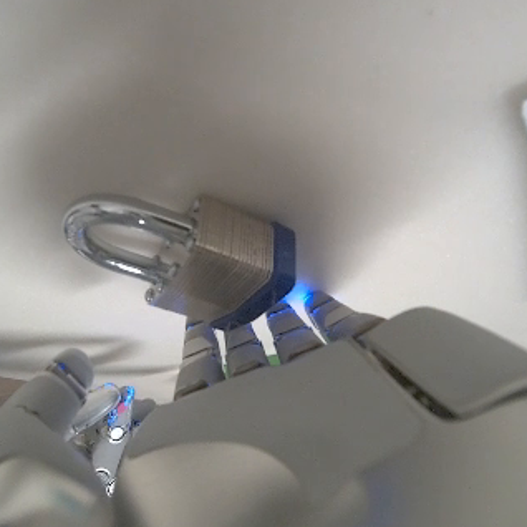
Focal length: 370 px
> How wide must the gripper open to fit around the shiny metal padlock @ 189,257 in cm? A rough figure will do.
4 centimeters
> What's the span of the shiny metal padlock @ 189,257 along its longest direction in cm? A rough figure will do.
7 centimeters
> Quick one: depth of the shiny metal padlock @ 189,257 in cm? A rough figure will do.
11 centimeters
